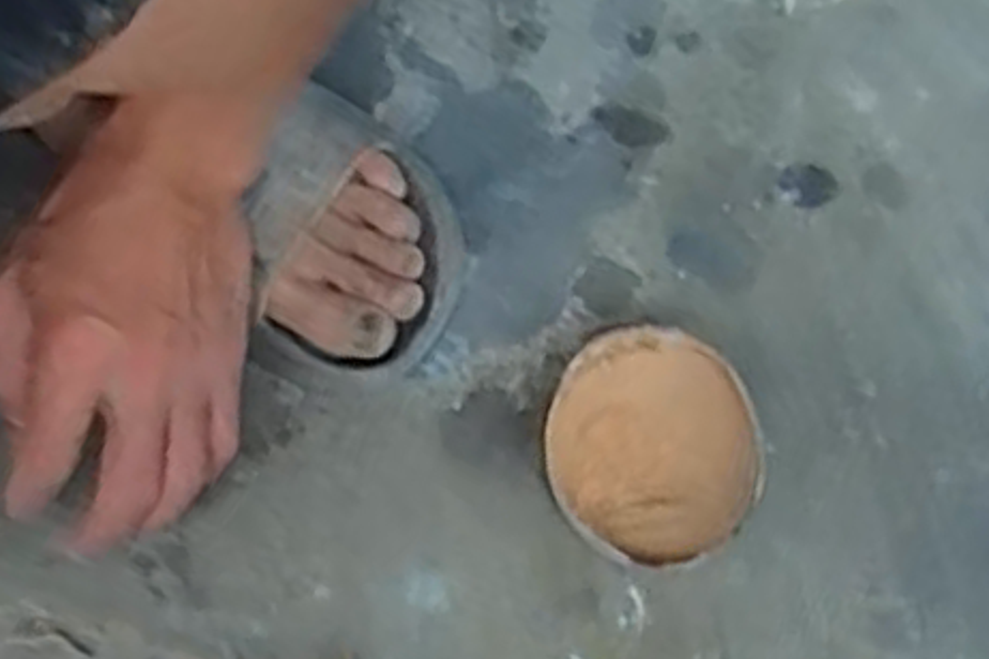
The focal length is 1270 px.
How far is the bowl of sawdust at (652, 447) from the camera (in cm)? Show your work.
Endpoints: (652, 324), (652, 568)
Actual size ≈ 10.5 cm
Size in the image = 568 − 324 = 244 px
Depth = focal length × actual size ÷ size in the image = 1270 × 10.5 ÷ 244 = 54.7 cm
